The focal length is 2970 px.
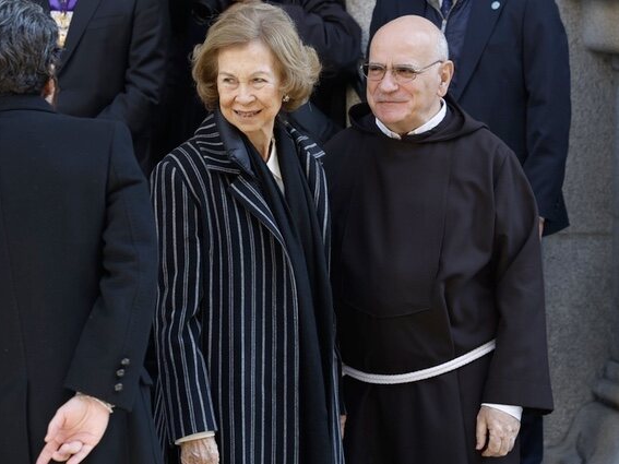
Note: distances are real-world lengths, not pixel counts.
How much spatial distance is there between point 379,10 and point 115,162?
396cm

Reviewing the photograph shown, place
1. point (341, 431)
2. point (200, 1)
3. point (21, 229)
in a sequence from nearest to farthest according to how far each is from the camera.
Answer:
point (21, 229), point (341, 431), point (200, 1)

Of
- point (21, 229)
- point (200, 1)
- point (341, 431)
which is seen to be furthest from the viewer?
point (200, 1)

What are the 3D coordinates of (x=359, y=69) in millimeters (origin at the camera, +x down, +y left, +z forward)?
(-597, -184, 10918)

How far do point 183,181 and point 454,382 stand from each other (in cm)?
117

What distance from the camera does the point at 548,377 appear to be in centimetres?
858

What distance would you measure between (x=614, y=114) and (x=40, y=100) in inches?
198

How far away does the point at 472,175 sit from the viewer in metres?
8.56

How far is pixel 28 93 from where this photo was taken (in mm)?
6990

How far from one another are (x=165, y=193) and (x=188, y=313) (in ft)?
1.06

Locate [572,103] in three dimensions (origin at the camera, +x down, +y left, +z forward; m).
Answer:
(-0.50, -1.03, 11.65)

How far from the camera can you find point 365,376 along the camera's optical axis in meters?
8.66

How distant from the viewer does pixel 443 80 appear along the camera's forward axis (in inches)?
344

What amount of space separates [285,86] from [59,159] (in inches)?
53.1

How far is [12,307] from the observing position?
22.4 feet

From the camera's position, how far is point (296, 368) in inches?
312

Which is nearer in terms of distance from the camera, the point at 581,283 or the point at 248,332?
the point at 248,332

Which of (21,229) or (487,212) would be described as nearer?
(21,229)

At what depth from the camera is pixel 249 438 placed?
7.85 meters

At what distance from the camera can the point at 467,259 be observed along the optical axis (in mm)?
8444

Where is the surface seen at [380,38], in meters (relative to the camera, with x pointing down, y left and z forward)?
(-0.56, -0.21, 8.69)

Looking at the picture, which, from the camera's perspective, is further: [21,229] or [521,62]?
[521,62]

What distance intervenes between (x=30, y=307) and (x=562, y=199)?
415 cm
